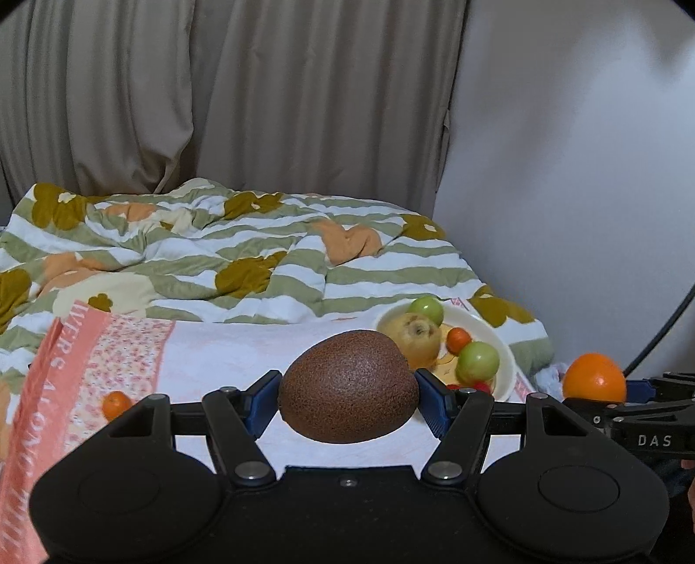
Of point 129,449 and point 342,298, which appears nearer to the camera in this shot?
point 129,449

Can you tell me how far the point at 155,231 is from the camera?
864 mm

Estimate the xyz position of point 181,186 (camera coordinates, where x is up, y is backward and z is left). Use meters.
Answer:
(0.404, -1.187, 0.681)

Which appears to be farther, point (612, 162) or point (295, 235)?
point (295, 235)

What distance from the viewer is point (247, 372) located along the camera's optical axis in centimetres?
35.8

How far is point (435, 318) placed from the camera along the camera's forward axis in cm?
42.7

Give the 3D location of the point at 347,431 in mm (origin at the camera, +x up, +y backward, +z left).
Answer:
(-60, -121, 0)

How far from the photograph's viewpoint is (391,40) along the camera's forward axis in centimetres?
111.4

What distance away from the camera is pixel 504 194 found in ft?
3.387

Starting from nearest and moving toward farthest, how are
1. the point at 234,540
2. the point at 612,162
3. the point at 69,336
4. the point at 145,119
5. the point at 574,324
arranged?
the point at 234,540 < the point at 69,336 < the point at 612,162 < the point at 574,324 < the point at 145,119

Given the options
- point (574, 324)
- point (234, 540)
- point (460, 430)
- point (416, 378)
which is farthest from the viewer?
point (574, 324)

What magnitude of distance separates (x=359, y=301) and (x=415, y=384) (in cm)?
68.4

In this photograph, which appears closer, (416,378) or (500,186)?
(416,378)

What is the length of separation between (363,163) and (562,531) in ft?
5.080

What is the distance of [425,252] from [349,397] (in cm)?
97.3

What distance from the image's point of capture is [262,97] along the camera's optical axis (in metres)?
1.177

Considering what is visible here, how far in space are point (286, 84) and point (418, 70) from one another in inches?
22.51

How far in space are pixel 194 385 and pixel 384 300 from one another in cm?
56.9

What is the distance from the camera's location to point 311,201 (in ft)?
4.199

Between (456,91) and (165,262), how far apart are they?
132.3cm

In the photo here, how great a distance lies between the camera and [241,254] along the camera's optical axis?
89.4 cm

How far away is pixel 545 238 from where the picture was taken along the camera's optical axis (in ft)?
2.857

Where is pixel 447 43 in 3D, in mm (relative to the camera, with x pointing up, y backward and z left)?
(1062, -1105, -435)
